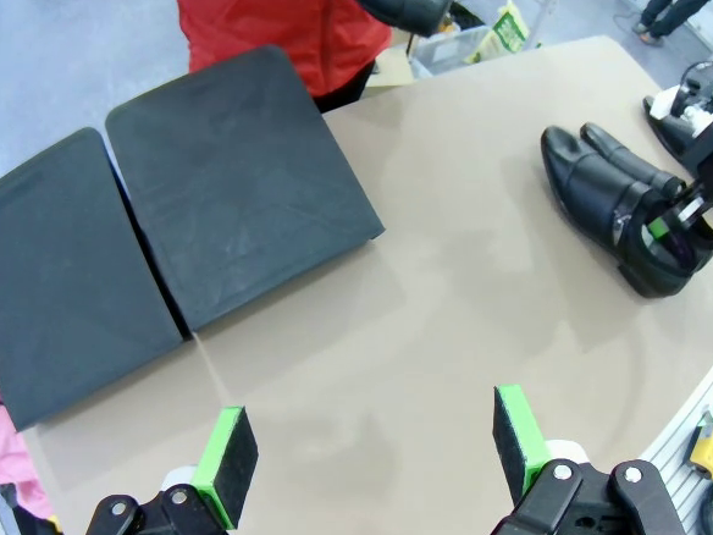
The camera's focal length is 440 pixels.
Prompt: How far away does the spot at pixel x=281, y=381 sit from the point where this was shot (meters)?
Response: It's 0.439 meters away.

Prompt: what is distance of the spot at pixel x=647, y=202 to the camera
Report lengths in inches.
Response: 18.0 inches or so.

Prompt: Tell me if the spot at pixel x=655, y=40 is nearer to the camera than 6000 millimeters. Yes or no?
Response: Yes

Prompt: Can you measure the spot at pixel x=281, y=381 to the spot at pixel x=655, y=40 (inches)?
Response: 139.1 inches

